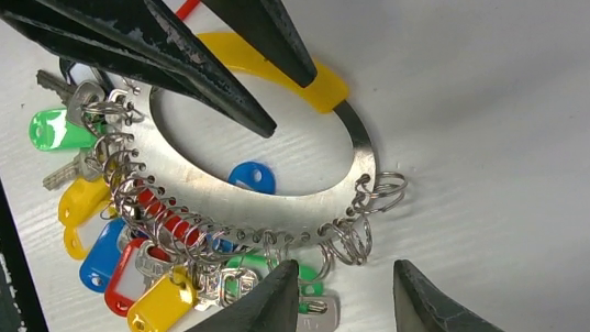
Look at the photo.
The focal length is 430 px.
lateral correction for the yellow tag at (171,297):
Left
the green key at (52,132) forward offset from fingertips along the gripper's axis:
4 inches
